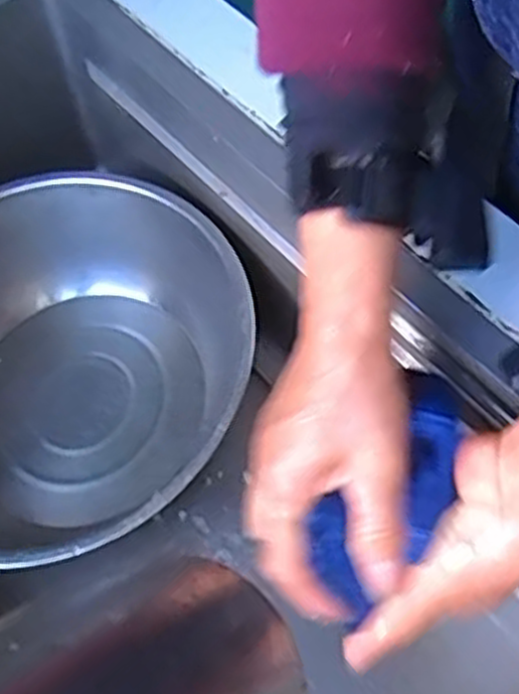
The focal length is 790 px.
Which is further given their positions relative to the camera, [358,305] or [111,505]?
[111,505]

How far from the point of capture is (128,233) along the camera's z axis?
65.9 cm

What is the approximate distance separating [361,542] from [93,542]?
206 mm

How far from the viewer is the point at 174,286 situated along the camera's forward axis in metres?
0.67

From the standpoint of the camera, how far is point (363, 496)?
347mm

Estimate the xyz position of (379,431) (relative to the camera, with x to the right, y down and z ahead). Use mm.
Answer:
(51, 35, 340)

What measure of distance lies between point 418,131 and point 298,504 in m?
0.17

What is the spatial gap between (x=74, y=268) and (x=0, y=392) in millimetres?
118

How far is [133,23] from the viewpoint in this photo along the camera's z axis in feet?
1.83

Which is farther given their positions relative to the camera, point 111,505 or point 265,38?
point 111,505

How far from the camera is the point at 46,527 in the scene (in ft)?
1.98

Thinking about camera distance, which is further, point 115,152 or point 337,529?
point 115,152

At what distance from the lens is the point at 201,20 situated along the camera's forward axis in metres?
0.55

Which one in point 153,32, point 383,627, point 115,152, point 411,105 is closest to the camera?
point 411,105

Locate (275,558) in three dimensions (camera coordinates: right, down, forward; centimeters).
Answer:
(0.7, 9.3, 36.5)

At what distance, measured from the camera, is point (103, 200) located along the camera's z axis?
637mm

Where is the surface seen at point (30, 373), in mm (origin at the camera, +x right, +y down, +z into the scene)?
(-190, 20, 674)

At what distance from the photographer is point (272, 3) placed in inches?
12.99

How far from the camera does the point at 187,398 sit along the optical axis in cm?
64.4

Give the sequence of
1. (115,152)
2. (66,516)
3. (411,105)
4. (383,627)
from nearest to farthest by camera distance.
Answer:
(411,105) → (383,627) → (66,516) → (115,152)

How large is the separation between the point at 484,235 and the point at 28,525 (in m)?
0.41

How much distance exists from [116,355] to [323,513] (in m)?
0.35

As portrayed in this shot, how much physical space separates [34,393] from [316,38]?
0.44 meters
